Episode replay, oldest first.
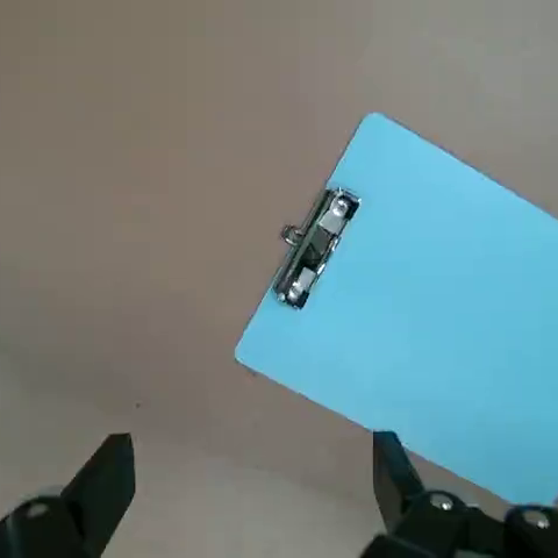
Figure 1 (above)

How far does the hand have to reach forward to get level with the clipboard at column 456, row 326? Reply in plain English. The remaining forward travel before the fingers are even with the clipboard at column 456, row 326 is 21.0 centimeters.
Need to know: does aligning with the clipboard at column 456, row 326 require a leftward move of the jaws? no
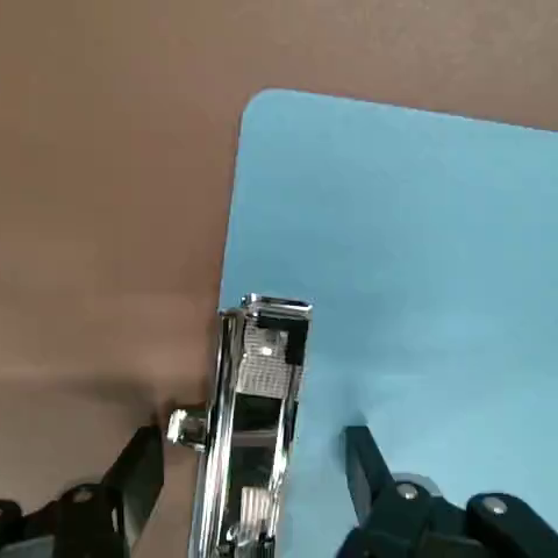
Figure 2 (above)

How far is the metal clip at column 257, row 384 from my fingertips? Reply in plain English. Straight-line range from the fingertips to the metal clip at column 257, row 384: 2.9 centimeters.
